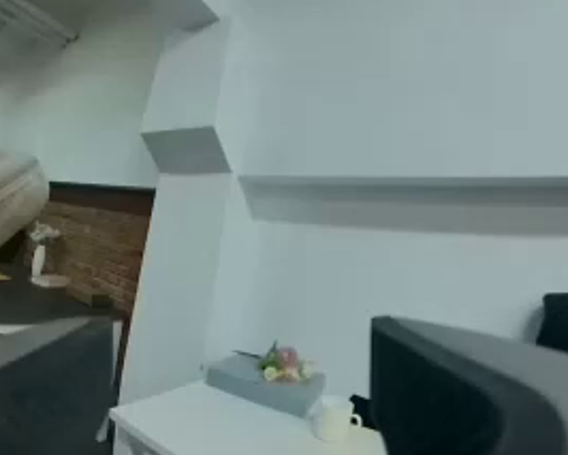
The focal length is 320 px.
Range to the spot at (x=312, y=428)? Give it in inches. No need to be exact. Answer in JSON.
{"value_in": 33}
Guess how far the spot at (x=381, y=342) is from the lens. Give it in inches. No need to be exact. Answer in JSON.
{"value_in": 4}
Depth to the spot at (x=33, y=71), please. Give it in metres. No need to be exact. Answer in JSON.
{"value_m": 2.57}
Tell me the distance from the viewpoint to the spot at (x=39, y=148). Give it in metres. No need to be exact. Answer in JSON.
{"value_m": 2.10}
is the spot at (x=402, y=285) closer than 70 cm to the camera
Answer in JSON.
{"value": false}
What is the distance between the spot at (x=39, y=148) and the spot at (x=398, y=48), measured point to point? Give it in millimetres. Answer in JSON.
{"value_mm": 2629}
